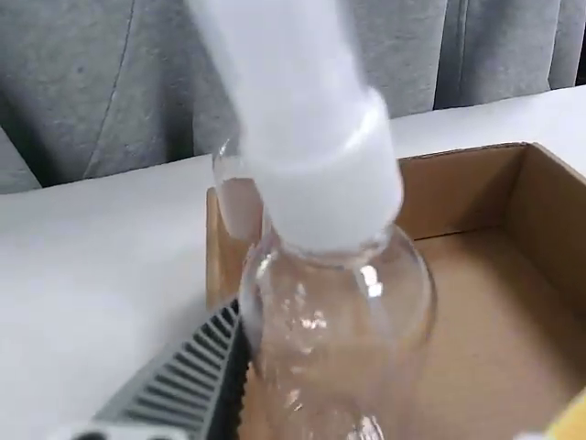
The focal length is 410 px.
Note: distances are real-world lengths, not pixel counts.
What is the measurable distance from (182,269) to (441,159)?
6.35 inches

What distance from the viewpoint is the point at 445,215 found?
0.801ft

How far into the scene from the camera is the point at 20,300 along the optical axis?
0.773 ft

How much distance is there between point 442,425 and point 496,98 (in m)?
0.334

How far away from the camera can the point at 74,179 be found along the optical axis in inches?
13.40

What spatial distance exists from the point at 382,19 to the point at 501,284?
21.1cm

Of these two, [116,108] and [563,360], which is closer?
[563,360]

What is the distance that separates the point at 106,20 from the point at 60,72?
0.050 meters

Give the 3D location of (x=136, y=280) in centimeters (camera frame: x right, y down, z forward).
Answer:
(-9.3, 3.6, 24.5)

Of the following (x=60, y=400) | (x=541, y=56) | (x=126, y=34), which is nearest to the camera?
(x=60, y=400)

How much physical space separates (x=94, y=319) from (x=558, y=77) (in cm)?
44.4

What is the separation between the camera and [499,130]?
0.364 m

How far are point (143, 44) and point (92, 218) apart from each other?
126 millimetres

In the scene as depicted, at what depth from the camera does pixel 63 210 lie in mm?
304

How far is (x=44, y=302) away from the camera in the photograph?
23.4 cm

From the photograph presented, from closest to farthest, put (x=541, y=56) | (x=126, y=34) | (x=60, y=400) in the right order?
1. (x=60, y=400)
2. (x=126, y=34)
3. (x=541, y=56)

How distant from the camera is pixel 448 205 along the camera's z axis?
240mm

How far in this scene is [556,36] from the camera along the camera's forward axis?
0.376 meters

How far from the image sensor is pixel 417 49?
341 millimetres

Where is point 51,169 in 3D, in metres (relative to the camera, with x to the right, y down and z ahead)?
(-0.195, -0.041, 0.334)

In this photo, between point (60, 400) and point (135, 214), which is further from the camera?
point (135, 214)

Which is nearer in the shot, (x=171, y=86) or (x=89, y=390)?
(x=89, y=390)

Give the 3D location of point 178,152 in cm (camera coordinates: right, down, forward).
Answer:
(-9.8, -5.7, 34.7)
